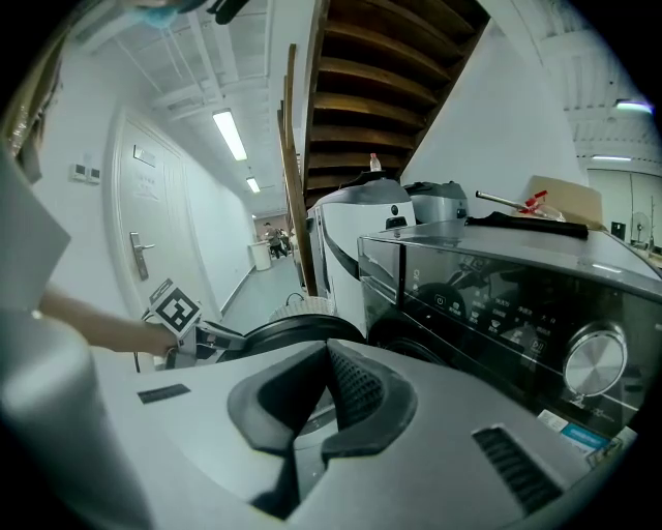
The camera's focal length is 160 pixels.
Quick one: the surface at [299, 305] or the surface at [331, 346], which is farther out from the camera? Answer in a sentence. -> When the surface at [331, 346] and the surface at [299, 305] are compared by camera distance, the farther is the surface at [299, 305].
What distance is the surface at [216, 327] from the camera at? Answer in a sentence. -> The camera is separated from the surface at [216, 327] by 27.1 centimetres.
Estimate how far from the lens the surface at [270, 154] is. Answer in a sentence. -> From the viewpoint of this photo, the surface at [270, 154] is 270.3 centimetres away.
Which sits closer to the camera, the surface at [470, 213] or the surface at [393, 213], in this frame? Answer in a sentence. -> Depth-wise, of the surface at [470, 213] and the surface at [393, 213], the nearer is the surface at [393, 213].
